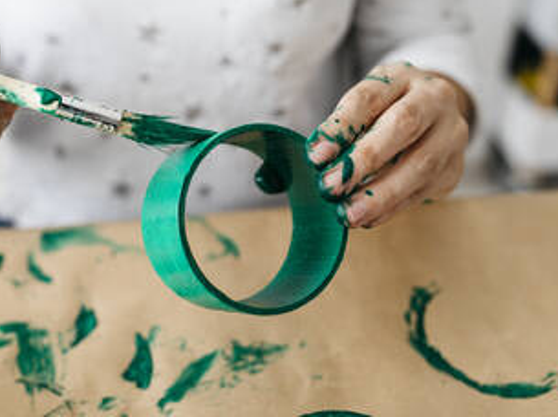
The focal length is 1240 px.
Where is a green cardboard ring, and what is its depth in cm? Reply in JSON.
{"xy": [302, 205], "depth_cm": 68.3}
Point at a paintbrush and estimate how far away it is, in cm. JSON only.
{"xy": [15, 88], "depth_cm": 61.7}
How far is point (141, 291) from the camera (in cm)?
70.8
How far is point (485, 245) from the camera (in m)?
0.737
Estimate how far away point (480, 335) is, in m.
0.677
